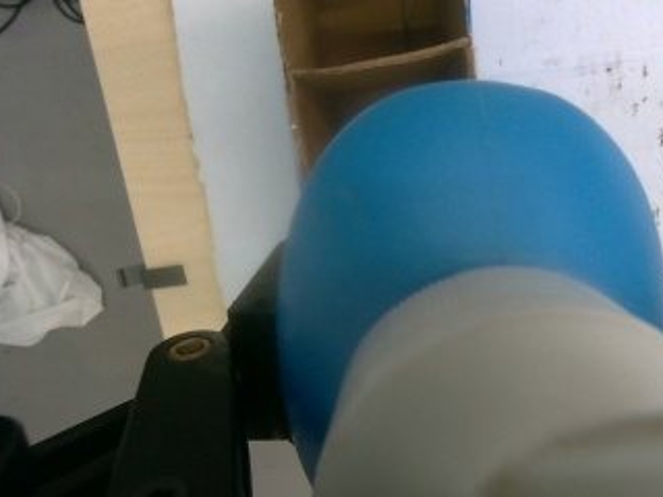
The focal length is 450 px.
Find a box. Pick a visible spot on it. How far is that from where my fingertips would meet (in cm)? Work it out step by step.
Where the fingertips would meet: at (438, 278), depth ≈ 11.4 cm
Box: at (365, 46), depth ≈ 38.6 cm
Ahead = object depth - fingertip depth = 38.6 - 11.4 = 27.2 cm
Right of the fingertips ≈ -3.9 cm
Down from the fingertips ≈ -18.1 cm
Distance = √(ahead² + right² + down²) = √(27.2² + (-3.9)² + (-18.1)²) = 32.9 cm
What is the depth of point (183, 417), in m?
0.07
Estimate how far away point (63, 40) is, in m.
1.04
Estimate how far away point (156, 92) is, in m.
0.41
